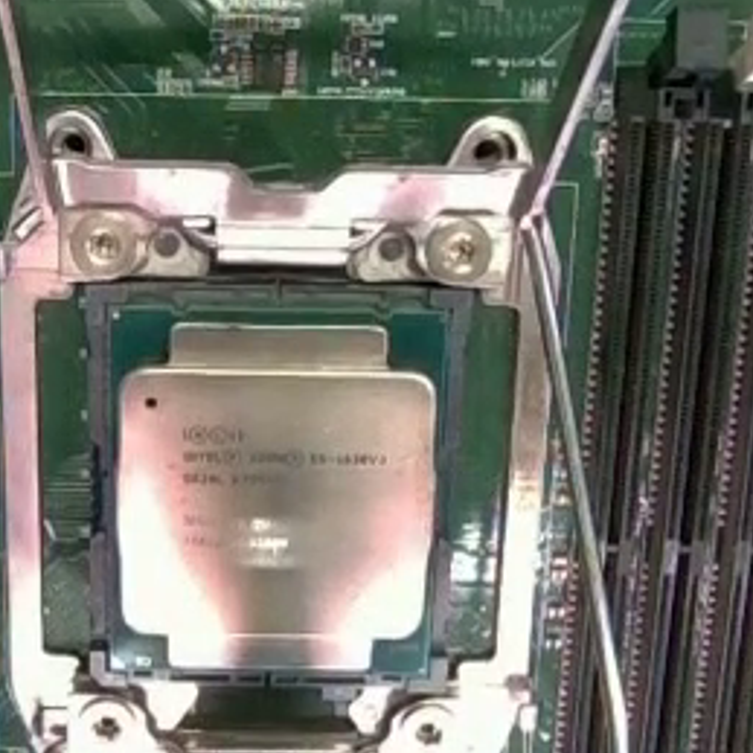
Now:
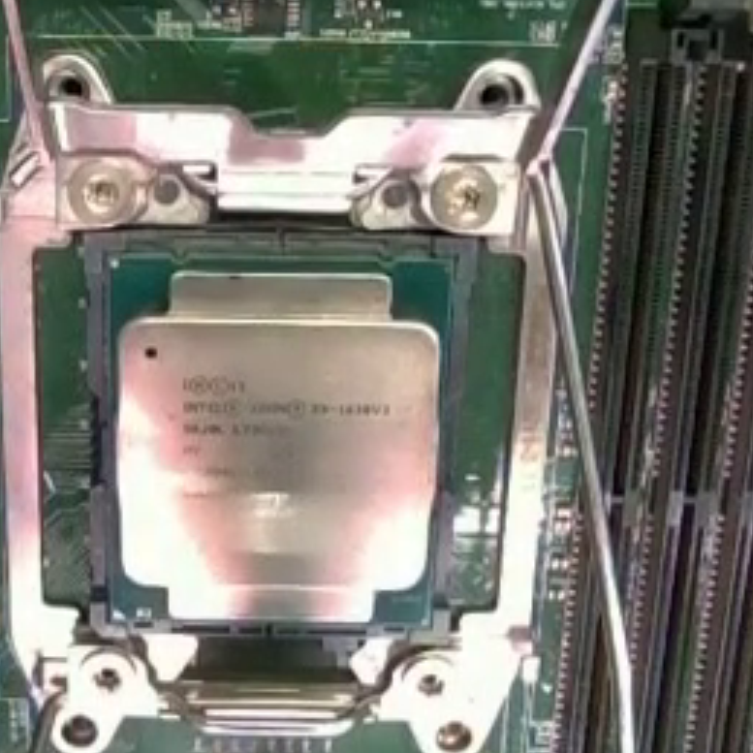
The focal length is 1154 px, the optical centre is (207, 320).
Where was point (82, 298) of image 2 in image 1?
[84, 348]
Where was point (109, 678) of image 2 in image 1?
[108, 727]
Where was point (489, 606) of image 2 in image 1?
[487, 654]
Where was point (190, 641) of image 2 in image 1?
[189, 689]
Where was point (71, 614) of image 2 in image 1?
[71, 663]
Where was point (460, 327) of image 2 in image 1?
[456, 377]
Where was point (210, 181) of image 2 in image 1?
[209, 235]
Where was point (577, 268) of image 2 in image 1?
[570, 320]
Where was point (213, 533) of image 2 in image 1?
[212, 581]
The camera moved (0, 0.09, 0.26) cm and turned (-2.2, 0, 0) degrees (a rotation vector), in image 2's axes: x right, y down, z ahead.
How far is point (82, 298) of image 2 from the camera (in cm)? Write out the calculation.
In image 1: (84, 348)
Lens distortion: small
Corrected for the turn = (84, 348) rotated by (2.2, 0, 0) degrees = (84, 304)
Disparity in y = 304 - 298 = 6 px, too small to triangulate
Depth ≈ 15.4 cm
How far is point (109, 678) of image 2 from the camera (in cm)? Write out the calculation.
In image 1: (108, 727)
Lens distortion: small
Corrected for the turn = (108, 727) rotated by (2.2, 0, 0) degrees = (109, 678)
Disparity in x = 109 - 109 = 0 px, too small to triangulate
Depth ≈ 16.7 cm
